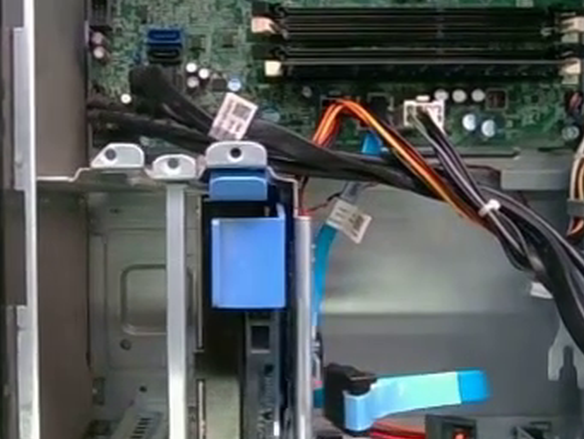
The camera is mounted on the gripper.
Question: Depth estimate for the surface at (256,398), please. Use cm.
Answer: 20 cm

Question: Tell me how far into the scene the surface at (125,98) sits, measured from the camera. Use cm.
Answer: 32 cm

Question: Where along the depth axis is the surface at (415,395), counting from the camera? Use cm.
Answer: 16 cm

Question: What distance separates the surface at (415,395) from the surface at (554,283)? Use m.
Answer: 0.12 m

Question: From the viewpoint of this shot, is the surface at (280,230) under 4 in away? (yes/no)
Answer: no

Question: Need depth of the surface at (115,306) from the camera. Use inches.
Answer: 14 in

